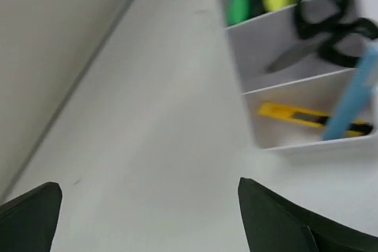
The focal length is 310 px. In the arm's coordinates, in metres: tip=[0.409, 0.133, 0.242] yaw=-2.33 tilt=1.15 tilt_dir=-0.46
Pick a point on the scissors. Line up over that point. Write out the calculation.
Scissors: at (333, 29)
Going straight down, the gripper lands at: (275, 195)
Gap right in the image: about 0.077 m
Gap up in the image: about 0.122 m
Image right, in the arm's axes = (cos(yaw), sin(yaw)) = (cos(-2.33), sin(-2.33)) = (-0.688, -0.725)
Image up, in the arm's axes = (-sin(yaw), cos(yaw)) = (0.725, -0.688)
Move = gap right * image right + gap up * image up = 0.077 * (-0.688, -0.725) + 0.122 * (0.725, -0.688) = (0.035, -0.140) m
New position = tip + move = (0.409, 0.133) + (0.035, -0.140) = (0.444, -0.007) m
Distance to move = sqrt(0.035^2 + (-0.140)^2) = 0.144 m
Lined up before moving (within 0.02 m)? 0.144 >= 0.02, so no
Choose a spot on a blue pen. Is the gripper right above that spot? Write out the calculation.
Blue pen: at (357, 89)
Going straight down, the gripper lands at: (275, 195)
Gap right in the image: about 0.087 m
Gap up in the image: about 0.073 m
Image right, in the arm's axes = (cos(yaw), sin(yaw)) = (cos(-2.33), sin(-2.33)) = (-0.688, -0.725)
Image up, in the arm's axes = (-sin(yaw), cos(yaw)) = (0.725, -0.688)
Move = gap right * image right + gap up * image up = 0.087 * (-0.688, -0.725) + 0.073 * (0.725, -0.688) = (-0.007, -0.113) m
New position = tip + move = (0.409, 0.133) + (-0.007, -0.113) = (0.402, 0.020) m
Distance to move = sqrt((-0.007)^2 + (-0.113)^2) = 0.113 m
Lined up (within 0.02 m)? 0.113 >= 0.02, so no
